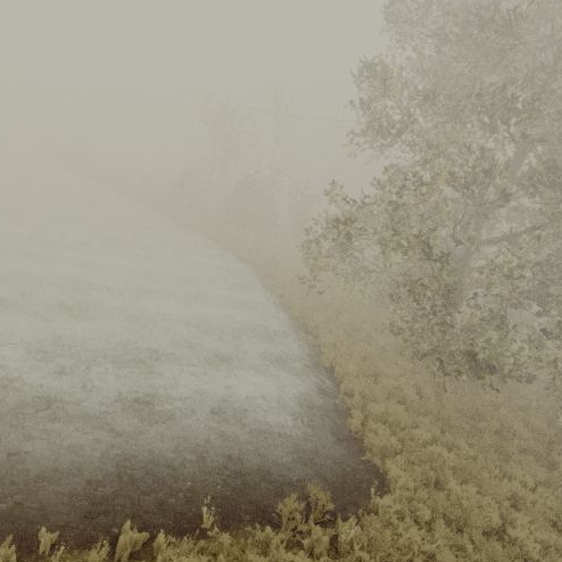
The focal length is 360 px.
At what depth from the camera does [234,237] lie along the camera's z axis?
2777cm

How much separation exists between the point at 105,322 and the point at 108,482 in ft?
21.0

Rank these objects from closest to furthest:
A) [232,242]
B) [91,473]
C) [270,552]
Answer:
[270,552], [91,473], [232,242]

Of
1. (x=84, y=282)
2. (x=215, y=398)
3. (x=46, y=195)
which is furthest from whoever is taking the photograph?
(x=46, y=195)

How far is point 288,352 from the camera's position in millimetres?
13534

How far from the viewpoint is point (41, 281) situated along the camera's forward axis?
1363cm

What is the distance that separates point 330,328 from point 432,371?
4647 millimetres

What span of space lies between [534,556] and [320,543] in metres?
4.27

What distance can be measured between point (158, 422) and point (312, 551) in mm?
4034

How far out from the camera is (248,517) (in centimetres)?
702

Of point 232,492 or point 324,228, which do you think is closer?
point 232,492

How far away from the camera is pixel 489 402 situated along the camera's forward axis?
44.0ft

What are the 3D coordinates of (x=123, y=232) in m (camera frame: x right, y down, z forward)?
(-10.32, -3.21, 23.05)

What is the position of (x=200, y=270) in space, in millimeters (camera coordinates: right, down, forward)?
(-4470, -661, 19910)

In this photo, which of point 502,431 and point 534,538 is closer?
point 534,538

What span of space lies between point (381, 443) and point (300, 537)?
10.7 feet

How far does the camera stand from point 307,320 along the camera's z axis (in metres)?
15.9

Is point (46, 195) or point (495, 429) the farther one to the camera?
point (46, 195)

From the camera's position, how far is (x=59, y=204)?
25.3 metres

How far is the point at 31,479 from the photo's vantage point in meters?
6.40

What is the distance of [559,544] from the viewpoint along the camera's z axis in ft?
27.4
